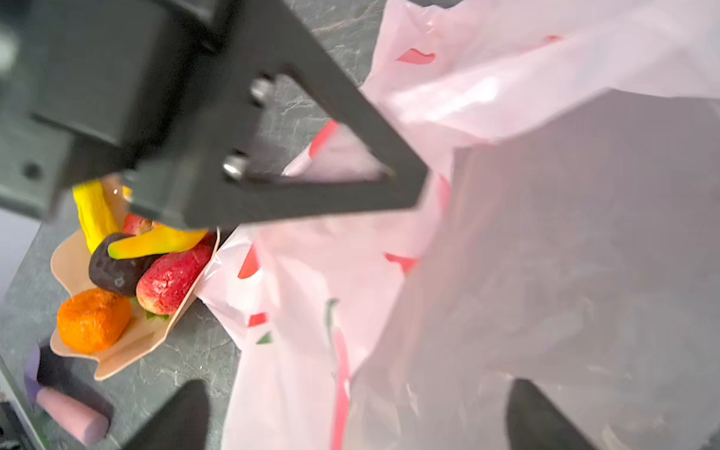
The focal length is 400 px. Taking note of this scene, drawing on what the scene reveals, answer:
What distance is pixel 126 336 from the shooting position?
1.268 ft

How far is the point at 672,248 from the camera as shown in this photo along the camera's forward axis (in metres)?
0.231

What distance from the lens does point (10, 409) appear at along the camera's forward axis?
513 mm

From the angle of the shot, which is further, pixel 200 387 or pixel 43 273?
pixel 43 273

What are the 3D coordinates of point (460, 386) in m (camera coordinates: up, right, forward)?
(-0.095, 0.064, 0.268)

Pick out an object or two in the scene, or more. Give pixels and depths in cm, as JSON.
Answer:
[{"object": "dark purple fruit", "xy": [114, 267], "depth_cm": 35.2}, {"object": "strawberry", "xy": [172, 281], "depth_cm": 33.9}, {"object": "peach wavy-edged dish", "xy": [127, 357], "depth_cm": 36.0}]

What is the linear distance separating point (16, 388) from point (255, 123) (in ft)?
2.091

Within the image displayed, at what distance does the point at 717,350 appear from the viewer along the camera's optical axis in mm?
216

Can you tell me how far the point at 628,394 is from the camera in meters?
0.228

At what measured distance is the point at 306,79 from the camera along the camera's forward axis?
0.357 feet

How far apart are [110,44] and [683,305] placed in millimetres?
282

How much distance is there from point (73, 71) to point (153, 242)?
0.279 meters

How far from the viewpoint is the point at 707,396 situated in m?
0.215

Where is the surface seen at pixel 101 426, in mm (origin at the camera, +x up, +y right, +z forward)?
(-187, -261, 416)

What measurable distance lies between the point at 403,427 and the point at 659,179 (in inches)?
8.48

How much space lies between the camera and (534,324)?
0.257 metres

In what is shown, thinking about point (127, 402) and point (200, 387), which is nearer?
point (200, 387)

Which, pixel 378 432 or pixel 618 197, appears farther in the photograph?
pixel 378 432
